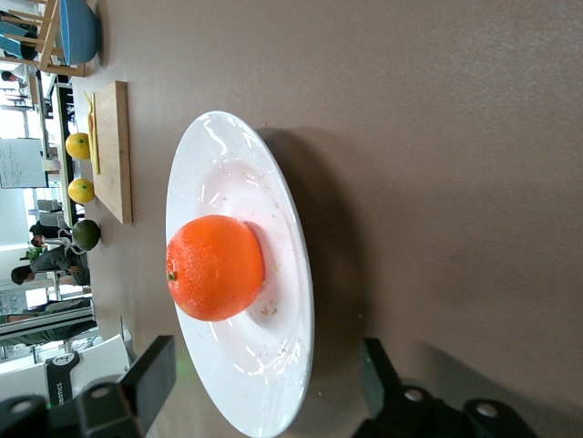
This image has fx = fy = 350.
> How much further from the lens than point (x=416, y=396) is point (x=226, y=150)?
5.8 inches
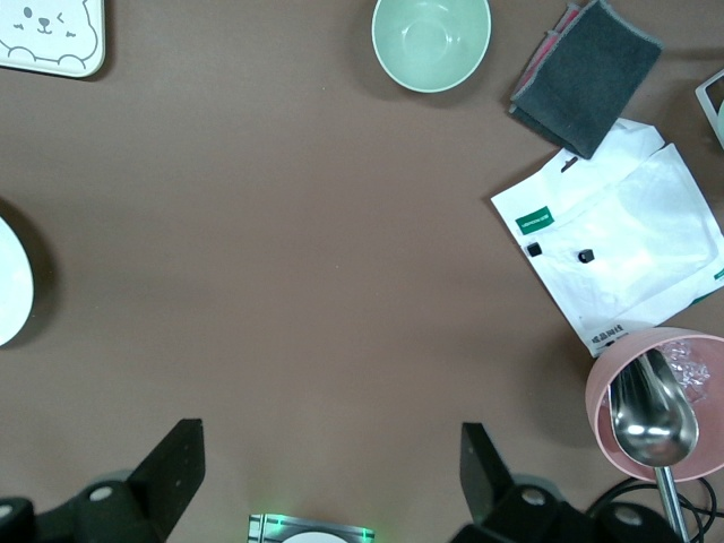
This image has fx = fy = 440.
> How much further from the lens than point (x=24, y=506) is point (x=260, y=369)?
19.8 inches
